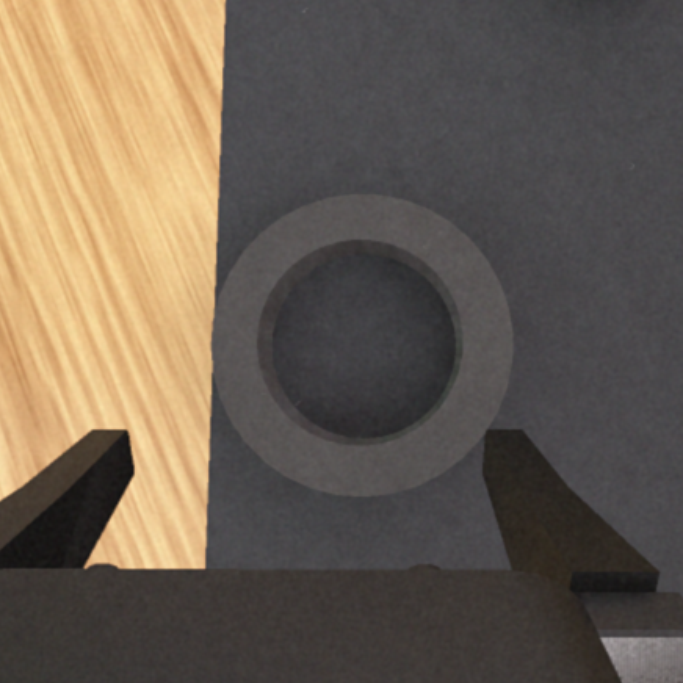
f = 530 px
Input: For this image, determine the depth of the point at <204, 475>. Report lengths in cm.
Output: 22.4 centimetres
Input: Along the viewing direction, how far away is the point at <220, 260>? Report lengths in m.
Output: 0.229 metres
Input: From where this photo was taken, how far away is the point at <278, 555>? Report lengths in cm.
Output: 21.8 centimetres
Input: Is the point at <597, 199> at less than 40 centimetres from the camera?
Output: yes
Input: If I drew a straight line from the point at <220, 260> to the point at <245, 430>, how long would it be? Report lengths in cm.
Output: 7.6 centimetres
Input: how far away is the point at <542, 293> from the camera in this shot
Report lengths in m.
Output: 0.214 metres
